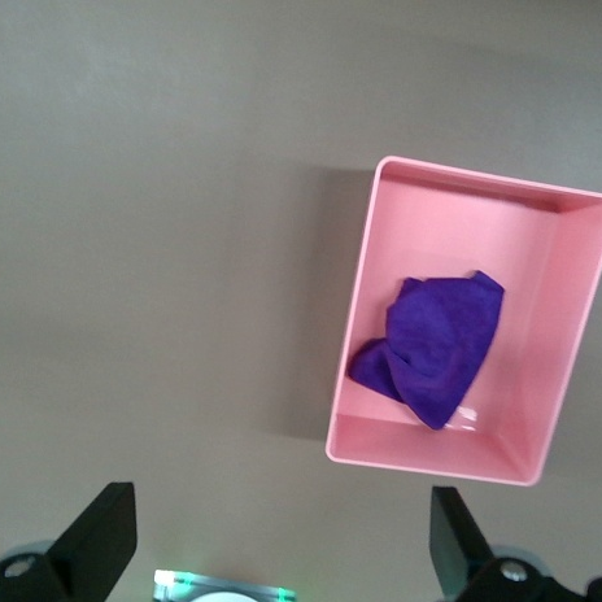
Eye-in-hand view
To bring the tool in line with the cloth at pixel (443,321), nudge it right.
The distance between the lens and the cloth is 57 centimetres.
